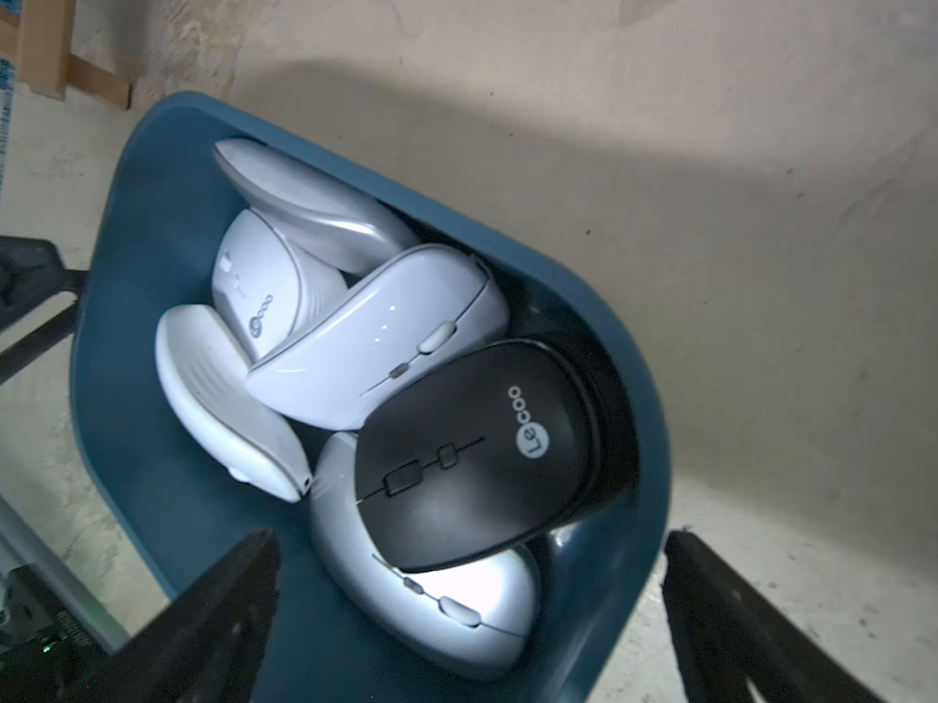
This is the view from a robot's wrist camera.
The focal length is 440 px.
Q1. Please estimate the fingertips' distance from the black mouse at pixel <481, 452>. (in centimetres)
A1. 3.5 cm

